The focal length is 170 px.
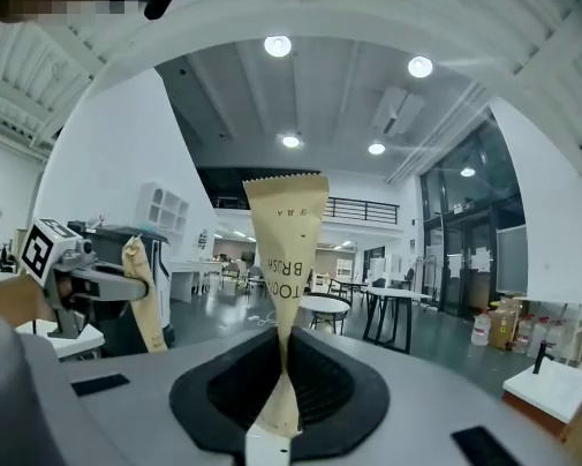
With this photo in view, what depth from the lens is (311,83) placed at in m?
4.502

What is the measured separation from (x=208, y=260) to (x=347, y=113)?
6.504 m

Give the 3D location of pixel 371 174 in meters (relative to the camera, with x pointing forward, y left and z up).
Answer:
(6.802, -3.389, 2.467)

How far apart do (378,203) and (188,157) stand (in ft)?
22.185

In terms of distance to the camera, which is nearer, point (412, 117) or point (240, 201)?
point (412, 117)

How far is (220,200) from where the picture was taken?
733.6 centimetres

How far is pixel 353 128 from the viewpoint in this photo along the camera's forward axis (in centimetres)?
580.2

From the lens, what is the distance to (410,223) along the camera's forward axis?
5679 millimetres

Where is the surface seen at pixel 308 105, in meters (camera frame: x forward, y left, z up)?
(5.338, -0.621, 4.457)

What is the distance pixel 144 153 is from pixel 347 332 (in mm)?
4311

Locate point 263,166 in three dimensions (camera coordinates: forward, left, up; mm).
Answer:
(7037, 1151, 2802)

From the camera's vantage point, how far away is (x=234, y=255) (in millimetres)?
7738

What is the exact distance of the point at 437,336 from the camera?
2.141 metres

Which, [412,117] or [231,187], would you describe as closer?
[412,117]

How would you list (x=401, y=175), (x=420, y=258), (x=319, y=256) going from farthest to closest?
(x=319, y=256), (x=401, y=175), (x=420, y=258)

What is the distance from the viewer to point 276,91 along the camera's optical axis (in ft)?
16.498

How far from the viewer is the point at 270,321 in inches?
104.21

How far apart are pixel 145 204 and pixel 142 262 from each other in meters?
2.900

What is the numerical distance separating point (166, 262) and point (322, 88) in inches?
244.30

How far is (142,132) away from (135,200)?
109.7 cm

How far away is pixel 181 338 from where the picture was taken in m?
1.510

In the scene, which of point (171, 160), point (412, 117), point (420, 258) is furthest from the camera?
point (420, 258)

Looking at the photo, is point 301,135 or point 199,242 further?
point 301,135
